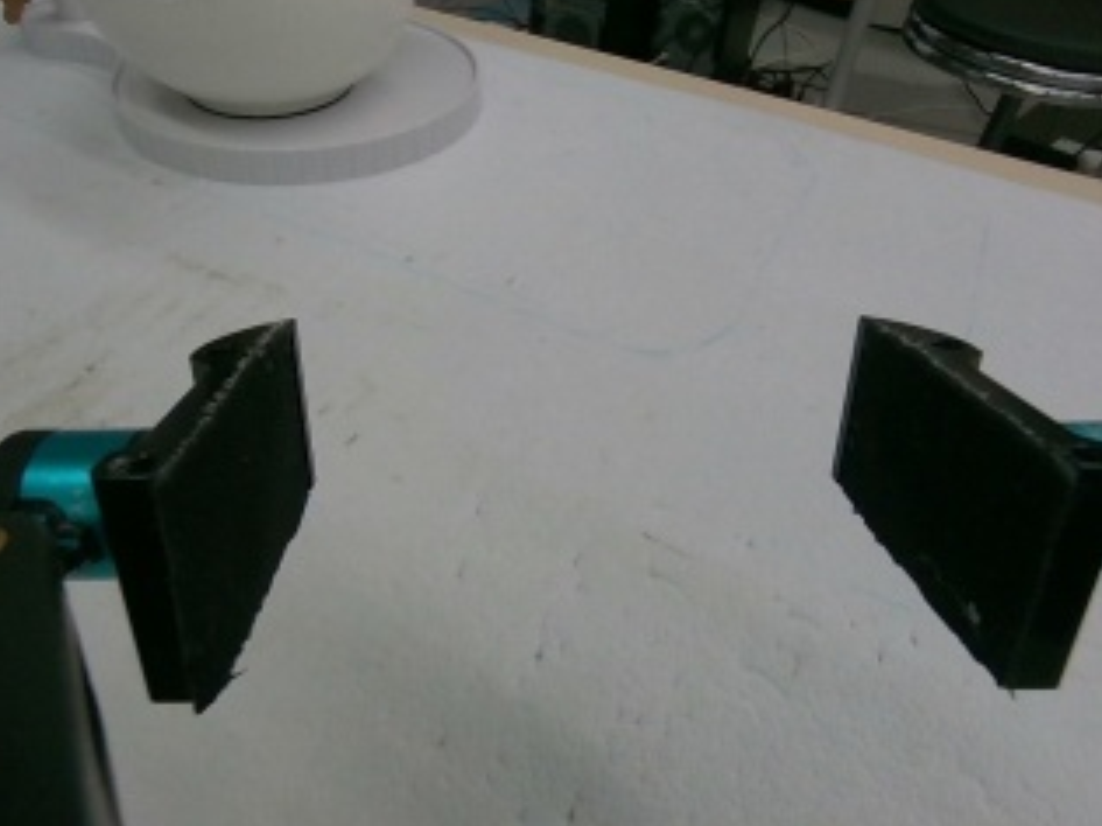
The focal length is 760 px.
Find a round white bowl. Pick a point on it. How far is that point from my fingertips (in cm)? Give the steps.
Where the fingertips would meet: pixel (573, 453), depth ≈ 11.2 cm
Round white bowl: pixel (260, 50), depth ≈ 28.0 cm
Ahead = object depth - fingertip depth = 28.0 - 11.2 = 16.8 cm
Right of the fingertips ≈ -10.2 cm
Down from the fingertips ≈ -13.9 cm
Total distance = sqrt(ahead^2 + right^2 + down^2) = sqrt(16.8^2 + (-10.2)^2 + (-13.9)^2) = 24.1 cm
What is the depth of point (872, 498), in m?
0.103
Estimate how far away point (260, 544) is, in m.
0.092
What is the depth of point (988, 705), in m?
0.162
